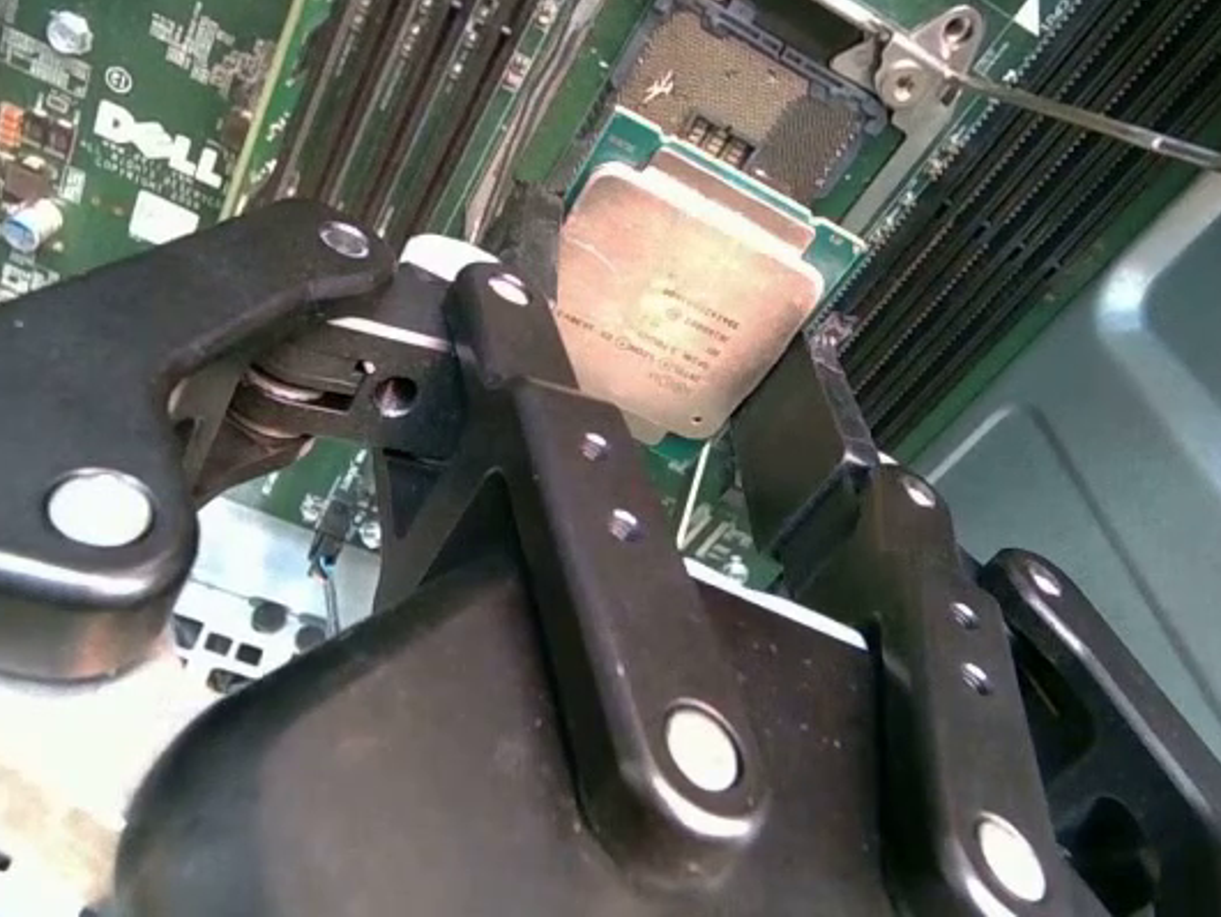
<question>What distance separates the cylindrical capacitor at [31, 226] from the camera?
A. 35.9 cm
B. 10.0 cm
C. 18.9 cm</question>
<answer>C</answer>
